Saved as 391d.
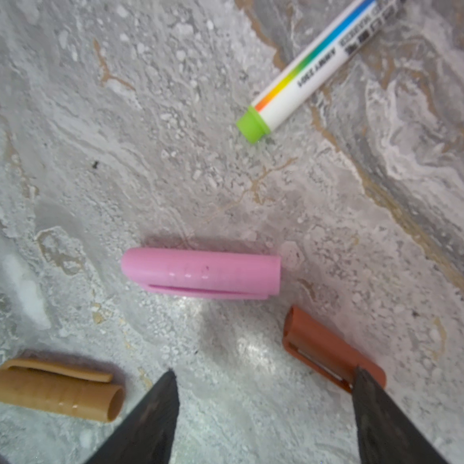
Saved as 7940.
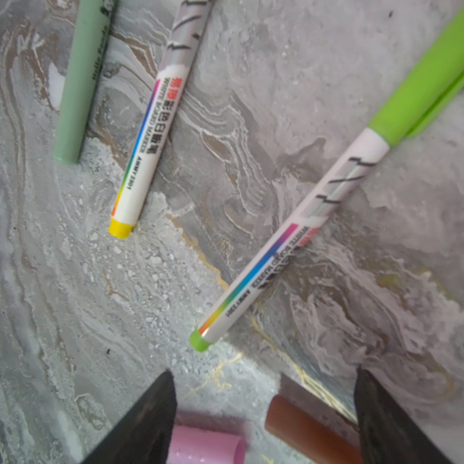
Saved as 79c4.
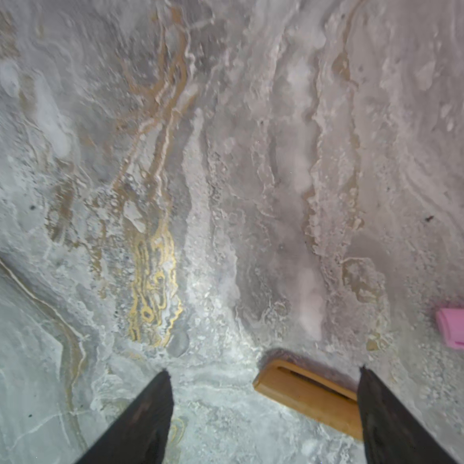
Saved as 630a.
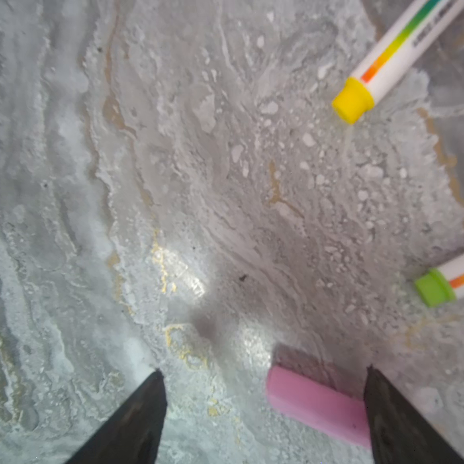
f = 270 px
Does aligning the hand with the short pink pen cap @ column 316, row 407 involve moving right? yes
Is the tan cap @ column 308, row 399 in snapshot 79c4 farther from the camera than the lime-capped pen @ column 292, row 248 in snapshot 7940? yes
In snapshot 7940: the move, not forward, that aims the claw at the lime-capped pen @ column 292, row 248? right by 1.2 centimeters, up by 4.1 centimeters
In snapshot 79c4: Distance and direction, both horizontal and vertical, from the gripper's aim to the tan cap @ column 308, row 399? right by 2.2 centimeters, down by 3.1 centimeters
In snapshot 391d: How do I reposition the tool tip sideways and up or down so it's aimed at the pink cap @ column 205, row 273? left by 1.9 centimeters, up by 3.3 centimeters
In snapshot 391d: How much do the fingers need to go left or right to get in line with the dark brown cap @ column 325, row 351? right by 2.4 centimeters
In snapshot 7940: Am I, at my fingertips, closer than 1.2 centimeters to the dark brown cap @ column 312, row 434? no
